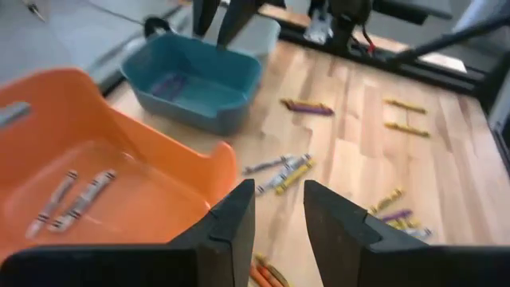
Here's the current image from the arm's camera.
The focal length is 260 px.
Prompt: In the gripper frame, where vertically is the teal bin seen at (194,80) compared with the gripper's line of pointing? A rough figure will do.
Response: 4 millimetres up.

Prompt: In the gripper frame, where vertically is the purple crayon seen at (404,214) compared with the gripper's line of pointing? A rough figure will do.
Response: 169 millimetres down.

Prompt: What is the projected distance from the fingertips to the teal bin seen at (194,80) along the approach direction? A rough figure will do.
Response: 423 millimetres.

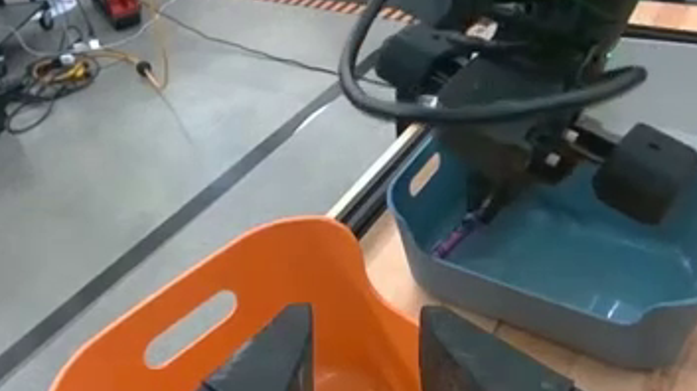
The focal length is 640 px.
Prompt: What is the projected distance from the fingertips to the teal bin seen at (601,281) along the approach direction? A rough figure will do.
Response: 308 millimetres.

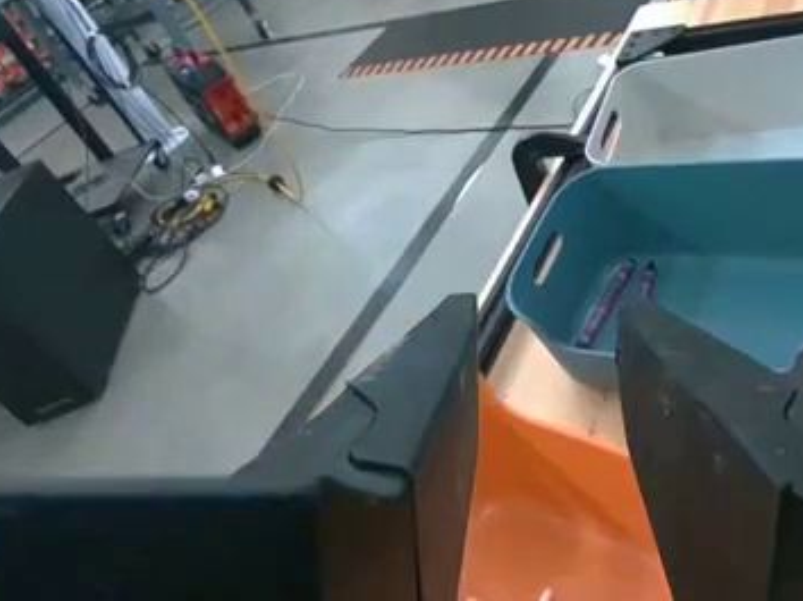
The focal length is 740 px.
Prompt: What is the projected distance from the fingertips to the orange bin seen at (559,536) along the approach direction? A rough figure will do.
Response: 214 millimetres.

